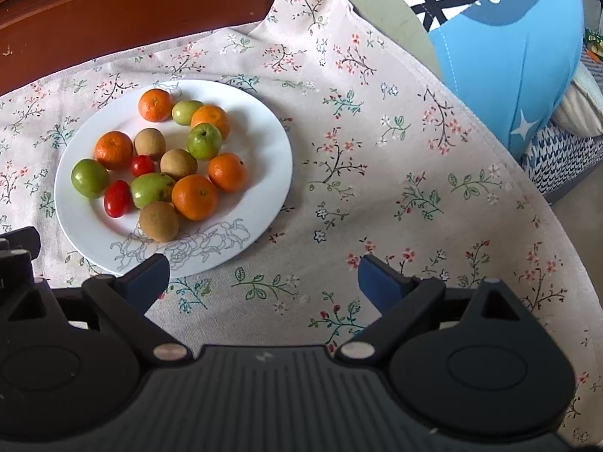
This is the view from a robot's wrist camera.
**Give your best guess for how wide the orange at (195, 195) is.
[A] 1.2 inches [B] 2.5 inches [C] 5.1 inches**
A

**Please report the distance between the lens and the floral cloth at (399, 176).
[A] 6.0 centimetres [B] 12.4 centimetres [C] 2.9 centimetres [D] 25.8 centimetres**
D

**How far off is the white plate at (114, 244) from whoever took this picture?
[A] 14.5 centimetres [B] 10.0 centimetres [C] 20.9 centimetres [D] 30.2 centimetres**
C

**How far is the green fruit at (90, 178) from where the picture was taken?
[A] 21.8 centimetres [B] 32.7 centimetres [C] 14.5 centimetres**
A

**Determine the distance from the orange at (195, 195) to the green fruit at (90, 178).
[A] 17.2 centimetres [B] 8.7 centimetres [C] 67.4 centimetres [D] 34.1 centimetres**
B

